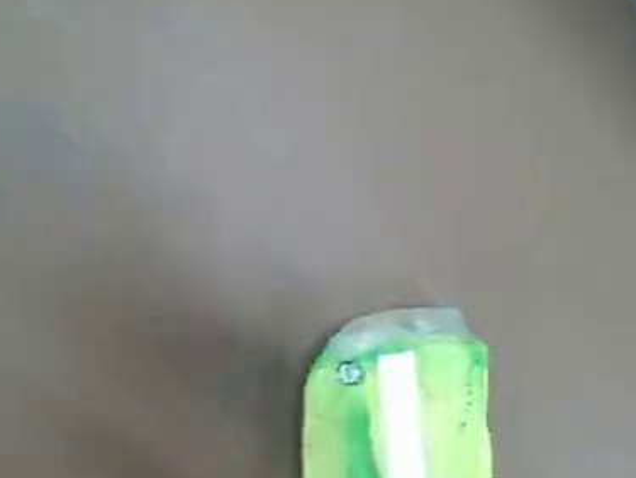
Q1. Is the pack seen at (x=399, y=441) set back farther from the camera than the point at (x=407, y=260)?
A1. Nope

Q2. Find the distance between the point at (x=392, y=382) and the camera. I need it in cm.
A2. 33.1 cm

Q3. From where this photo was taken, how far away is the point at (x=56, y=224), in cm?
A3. 35.5 cm

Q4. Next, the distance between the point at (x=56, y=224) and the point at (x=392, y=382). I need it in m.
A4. 0.199 m

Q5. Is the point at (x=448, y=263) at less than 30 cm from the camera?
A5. Nope

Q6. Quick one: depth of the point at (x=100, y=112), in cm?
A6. 35.6 cm

